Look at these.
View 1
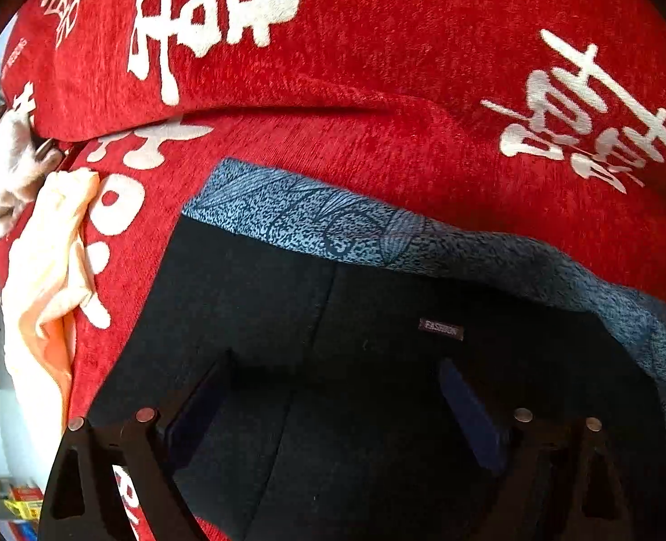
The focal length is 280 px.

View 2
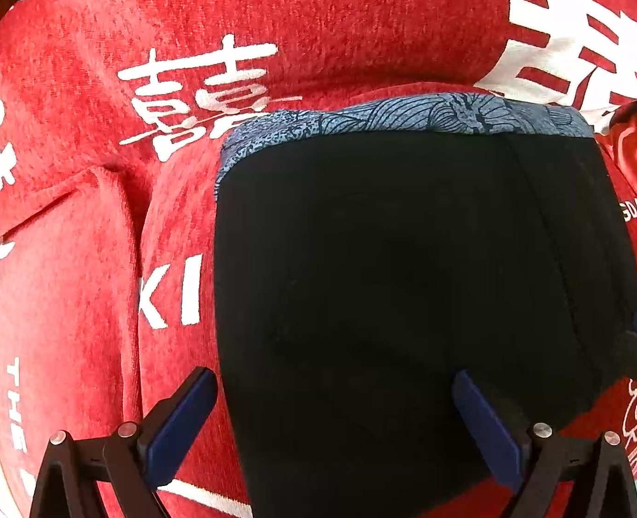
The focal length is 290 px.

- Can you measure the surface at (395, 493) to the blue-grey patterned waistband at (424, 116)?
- About 167 millimetres.
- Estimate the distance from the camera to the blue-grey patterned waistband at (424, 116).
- About 124 millimetres.
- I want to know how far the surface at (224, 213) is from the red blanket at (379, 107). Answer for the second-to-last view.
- About 146 millimetres.
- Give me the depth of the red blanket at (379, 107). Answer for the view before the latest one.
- About 192 millimetres.
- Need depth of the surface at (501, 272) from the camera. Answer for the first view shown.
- About 114 millimetres.
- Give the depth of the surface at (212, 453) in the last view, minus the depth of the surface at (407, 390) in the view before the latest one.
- 21 millimetres.
